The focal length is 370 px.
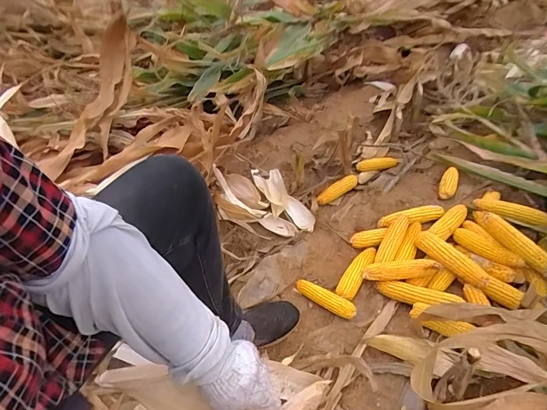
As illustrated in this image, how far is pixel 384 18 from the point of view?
2.126m

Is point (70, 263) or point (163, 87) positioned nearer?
point (70, 263)

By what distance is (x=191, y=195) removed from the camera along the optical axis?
19.73 inches

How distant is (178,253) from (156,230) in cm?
4.8

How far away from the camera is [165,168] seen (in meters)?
0.488

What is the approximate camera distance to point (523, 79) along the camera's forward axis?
1.827 metres

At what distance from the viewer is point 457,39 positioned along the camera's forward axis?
2.333 m

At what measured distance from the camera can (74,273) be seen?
14.25 inches

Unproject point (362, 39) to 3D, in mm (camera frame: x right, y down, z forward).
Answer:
(539, -1010, 2223)

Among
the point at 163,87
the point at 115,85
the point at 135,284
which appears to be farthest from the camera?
the point at 163,87

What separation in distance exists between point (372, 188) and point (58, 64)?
1524 millimetres

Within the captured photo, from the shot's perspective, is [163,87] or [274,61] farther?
[163,87]

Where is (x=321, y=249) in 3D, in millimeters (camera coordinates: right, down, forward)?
(134, 124, 1026)

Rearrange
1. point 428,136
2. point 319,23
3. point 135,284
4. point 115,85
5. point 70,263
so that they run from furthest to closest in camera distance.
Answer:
point 319,23
point 428,136
point 115,85
point 135,284
point 70,263

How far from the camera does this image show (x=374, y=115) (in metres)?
1.513

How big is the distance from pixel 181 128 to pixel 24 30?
1.268 metres

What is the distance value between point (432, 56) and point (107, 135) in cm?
163.6

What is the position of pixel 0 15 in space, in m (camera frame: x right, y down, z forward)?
(-1.330, -0.922, 1.778)

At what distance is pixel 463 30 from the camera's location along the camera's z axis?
2322 millimetres

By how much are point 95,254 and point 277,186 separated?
2.932ft

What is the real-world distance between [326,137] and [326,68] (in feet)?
2.017

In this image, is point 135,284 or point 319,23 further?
point 319,23

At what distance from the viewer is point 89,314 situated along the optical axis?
39.4 centimetres
